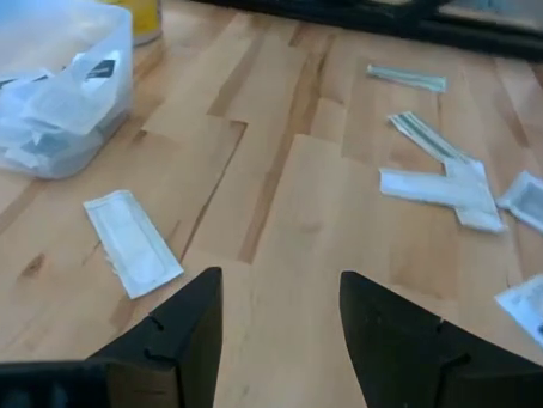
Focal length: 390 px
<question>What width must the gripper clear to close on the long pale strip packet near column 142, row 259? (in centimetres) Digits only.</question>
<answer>3.5</answer>
